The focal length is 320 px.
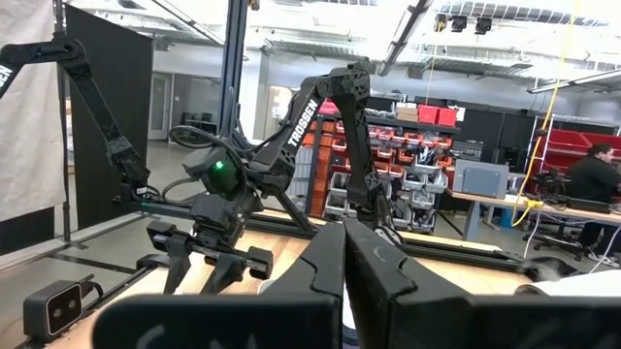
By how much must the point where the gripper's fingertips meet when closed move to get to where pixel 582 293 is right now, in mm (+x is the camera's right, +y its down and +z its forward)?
(248, 94, 188)

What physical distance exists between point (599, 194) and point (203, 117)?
14.799 ft

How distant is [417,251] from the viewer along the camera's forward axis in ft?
2.371

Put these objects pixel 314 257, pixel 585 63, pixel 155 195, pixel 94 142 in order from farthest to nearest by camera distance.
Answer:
pixel 585 63, pixel 94 142, pixel 155 195, pixel 314 257

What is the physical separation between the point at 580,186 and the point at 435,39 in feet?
8.507

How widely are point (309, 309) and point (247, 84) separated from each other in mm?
4859

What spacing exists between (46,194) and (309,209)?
1920 millimetres

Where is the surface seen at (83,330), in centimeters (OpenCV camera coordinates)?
(-27.0, 18.2, 36.6)

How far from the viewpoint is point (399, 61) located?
447.1 cm

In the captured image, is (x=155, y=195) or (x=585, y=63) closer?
(x=155, y=195)

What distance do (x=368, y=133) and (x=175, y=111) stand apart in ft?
15.084

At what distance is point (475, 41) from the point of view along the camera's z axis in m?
4.035

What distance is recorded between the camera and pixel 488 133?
171.03 inches

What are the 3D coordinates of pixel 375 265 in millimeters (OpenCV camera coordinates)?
(14, 20, 71)

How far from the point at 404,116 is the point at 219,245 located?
204.5cm

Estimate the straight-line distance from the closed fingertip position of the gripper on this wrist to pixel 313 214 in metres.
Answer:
2.676

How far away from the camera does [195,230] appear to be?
1.459ft

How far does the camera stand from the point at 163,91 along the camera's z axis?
4.588 meters

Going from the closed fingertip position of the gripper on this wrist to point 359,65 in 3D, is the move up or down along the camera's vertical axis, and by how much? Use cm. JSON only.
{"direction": "up", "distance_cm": 23.6}

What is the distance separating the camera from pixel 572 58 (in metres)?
4.074

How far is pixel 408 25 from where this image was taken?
368.6cm

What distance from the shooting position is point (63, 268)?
196.5 cm

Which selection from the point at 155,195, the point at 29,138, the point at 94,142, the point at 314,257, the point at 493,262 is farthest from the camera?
the point at 94,142

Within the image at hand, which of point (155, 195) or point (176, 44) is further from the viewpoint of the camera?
point (176, 44)

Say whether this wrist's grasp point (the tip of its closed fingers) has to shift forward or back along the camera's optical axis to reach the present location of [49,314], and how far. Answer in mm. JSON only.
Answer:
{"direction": "forward", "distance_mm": 229}

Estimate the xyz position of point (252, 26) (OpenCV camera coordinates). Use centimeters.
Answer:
(-84.6, -211.2, 441.6)

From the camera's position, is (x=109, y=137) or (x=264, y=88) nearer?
(x=109, y=137)
